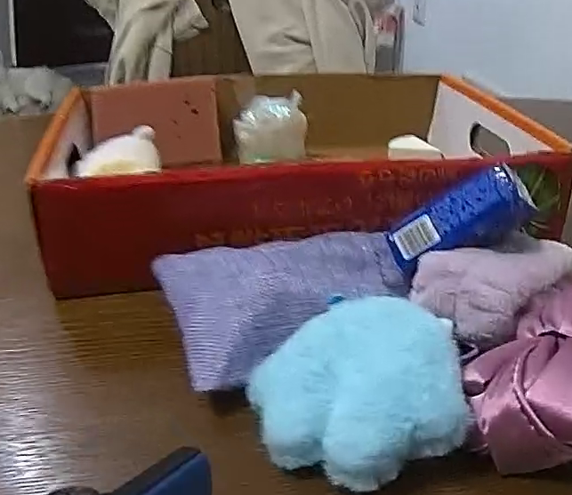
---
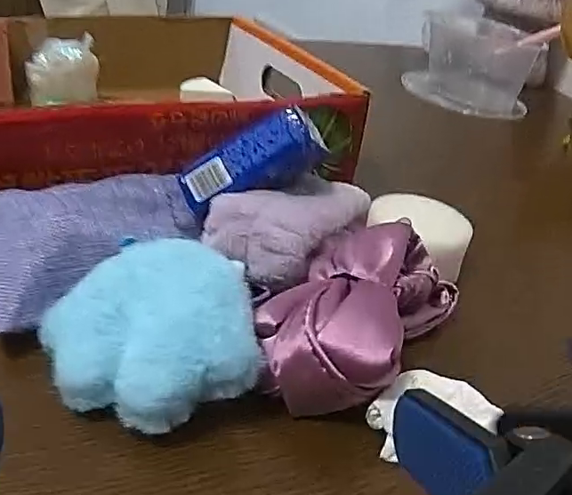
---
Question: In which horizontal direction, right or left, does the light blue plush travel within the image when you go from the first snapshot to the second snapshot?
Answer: Left.

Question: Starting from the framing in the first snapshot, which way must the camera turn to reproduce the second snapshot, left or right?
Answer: Right.

